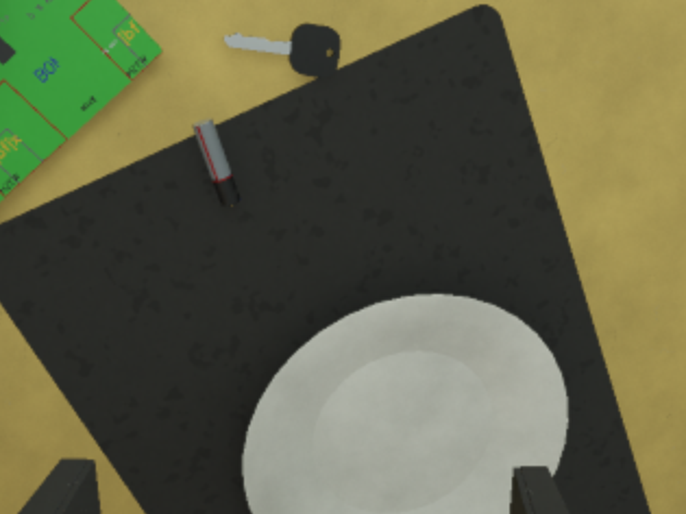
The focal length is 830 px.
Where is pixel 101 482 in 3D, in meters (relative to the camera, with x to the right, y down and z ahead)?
(-0.140, 0.131, 0.485)

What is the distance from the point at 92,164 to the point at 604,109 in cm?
28.1

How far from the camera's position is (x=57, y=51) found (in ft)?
1.290

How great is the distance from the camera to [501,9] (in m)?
0.442

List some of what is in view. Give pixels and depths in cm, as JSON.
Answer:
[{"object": "key", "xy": [299, 49], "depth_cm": 42.2}, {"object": "plate", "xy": [401, 438], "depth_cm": 51.7}, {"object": "battery", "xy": [216, 162], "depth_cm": 42.5}]

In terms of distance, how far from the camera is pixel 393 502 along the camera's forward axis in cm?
53.2

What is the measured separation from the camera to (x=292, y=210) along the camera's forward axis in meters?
0.454

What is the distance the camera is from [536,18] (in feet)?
1.469

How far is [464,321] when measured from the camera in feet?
1.588

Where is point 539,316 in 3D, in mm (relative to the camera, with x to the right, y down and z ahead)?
(122, 37, 513)

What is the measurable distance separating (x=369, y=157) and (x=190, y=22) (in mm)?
114

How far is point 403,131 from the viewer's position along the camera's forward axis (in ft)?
1.485

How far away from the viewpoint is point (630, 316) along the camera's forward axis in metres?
0.529

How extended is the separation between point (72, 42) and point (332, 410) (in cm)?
24.7

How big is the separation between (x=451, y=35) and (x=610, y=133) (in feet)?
0.378
